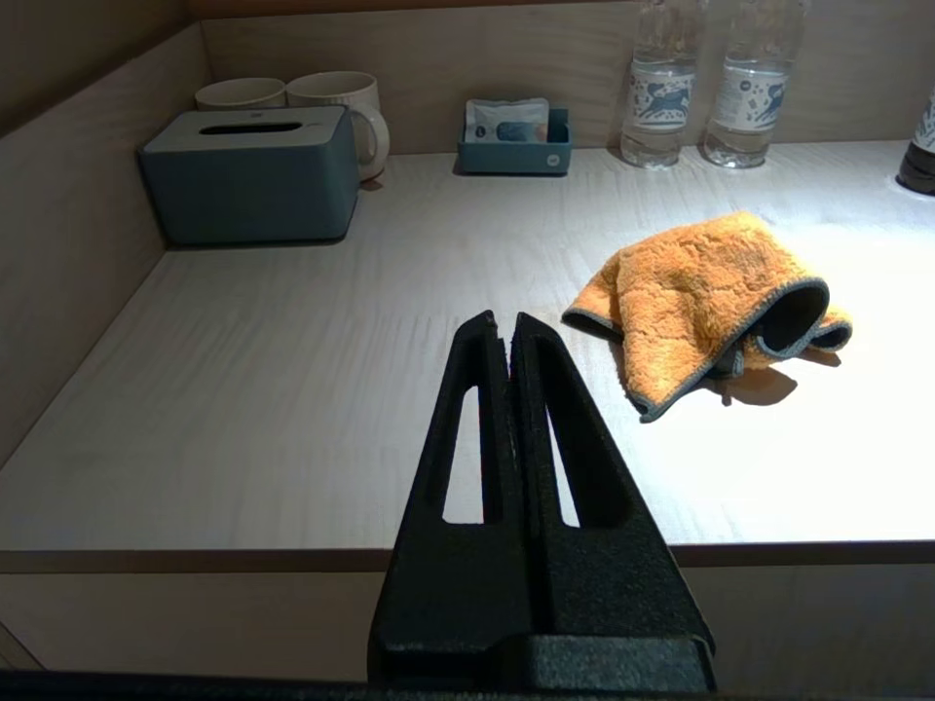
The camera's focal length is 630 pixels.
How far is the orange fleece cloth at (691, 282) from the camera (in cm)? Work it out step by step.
Actual size ≈ 10.1 cm
Endpoints: (671, 228), (728, 376)
Size in the image = sqrt((728 - 671)^2 + (376 - 228)^2) = 159 px
Distance from the camera = focal length * actual size / size in the image = 630 * 10.1 / 159 = 40.0 cm
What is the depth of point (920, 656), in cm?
36.8
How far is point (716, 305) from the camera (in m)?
0.372
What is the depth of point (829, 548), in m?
0.309
